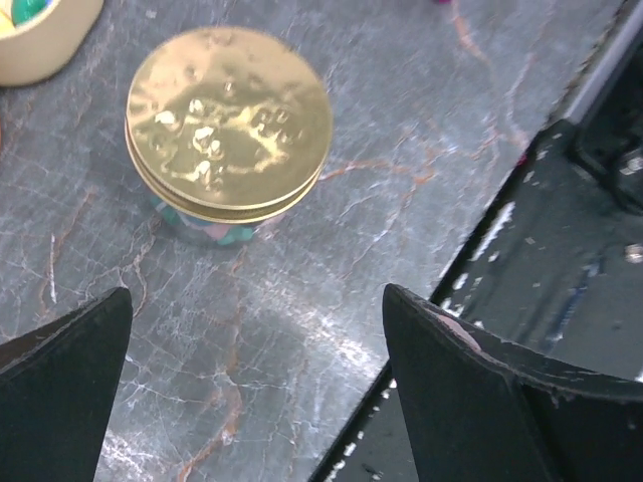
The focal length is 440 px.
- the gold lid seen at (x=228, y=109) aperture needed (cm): 7.9
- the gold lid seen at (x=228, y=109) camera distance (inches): 6.7
